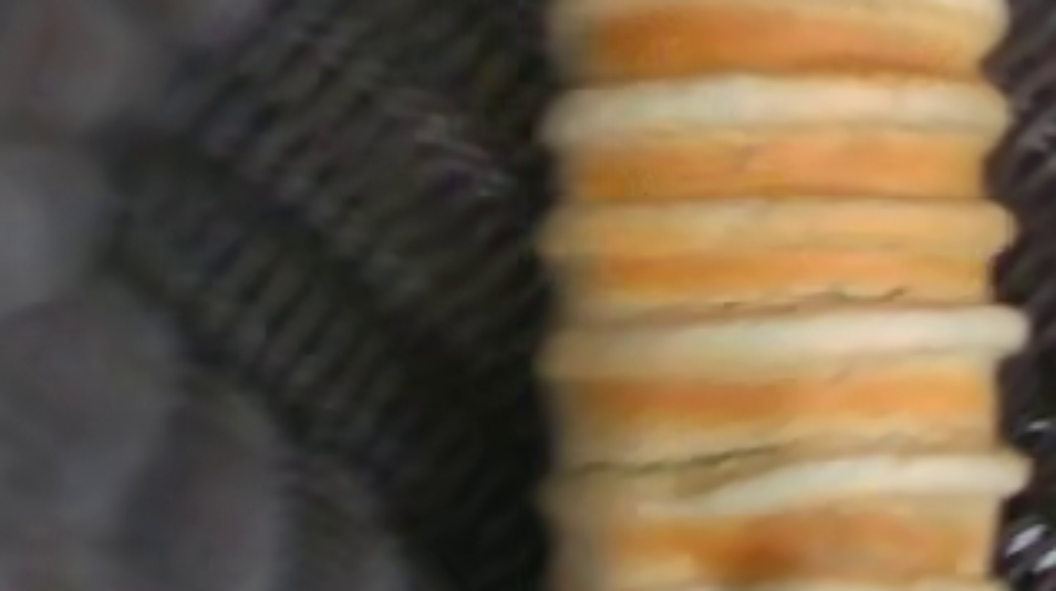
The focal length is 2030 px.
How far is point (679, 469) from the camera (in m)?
0.27
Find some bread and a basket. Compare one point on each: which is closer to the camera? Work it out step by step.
Bread: at (782, 337), depth ≈ 26.6 cm
Basket: at (154, 280), depth ≈ 31.9 cm
Compare the depths: 26.6 < 31.9
Answer: bread
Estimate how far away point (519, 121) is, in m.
0.32
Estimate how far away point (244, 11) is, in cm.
30.9
